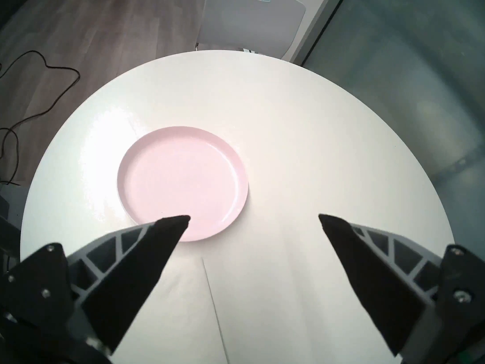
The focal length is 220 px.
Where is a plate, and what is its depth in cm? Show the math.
Position in the image: (182, 182)
Edge pixels: (123, 157), (243, 206)
Apparent size = √((243 − 123)² + (206 − 157)²) = 130 px
Physical size ≈ 19.2 cm
Distance = focal length × physical size / apparent size = 220 × 19.2 / 130 = 32.5 cm
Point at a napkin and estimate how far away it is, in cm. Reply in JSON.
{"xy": [186, 315], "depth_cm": 23.2}
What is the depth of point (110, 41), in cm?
153.9
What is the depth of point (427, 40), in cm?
64.4
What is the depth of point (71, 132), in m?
0.298
